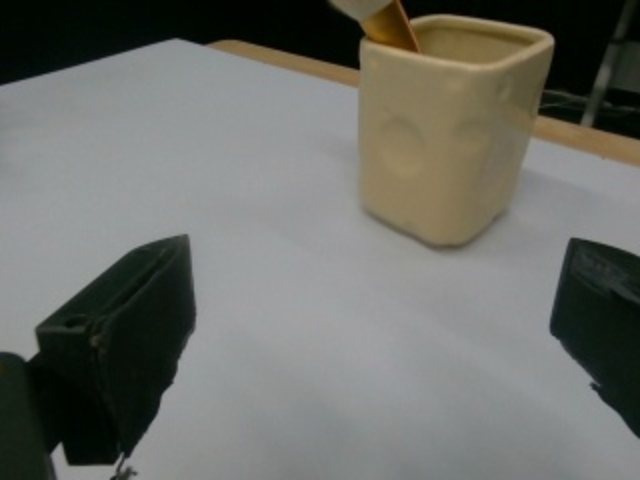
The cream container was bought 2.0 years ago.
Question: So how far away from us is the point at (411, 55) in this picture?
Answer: 20.5 centimetres.

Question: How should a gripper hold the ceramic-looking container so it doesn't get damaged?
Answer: Gently, without squeezing too hard

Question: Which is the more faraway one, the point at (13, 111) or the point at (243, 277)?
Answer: The point at (13, 111).

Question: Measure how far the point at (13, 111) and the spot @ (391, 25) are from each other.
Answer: 43.8 centimetres.

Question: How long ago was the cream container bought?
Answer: 2.0 years ago

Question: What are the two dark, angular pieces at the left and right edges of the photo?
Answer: They are the fingers of the gripper.

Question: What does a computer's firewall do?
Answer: Blocks unwanted network traffic

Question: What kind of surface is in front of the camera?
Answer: A smooth white tabletop

